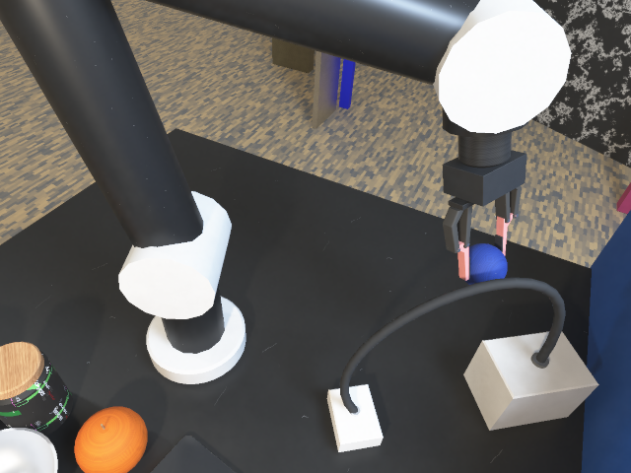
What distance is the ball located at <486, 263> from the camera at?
0.53 m
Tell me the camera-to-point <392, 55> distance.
0.38 m
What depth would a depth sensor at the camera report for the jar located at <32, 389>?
0.52 m
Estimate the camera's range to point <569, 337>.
0.74 m
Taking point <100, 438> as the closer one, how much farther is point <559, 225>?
1.81 m
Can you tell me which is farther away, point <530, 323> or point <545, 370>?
point <530, 323>
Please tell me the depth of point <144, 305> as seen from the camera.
0.53 m
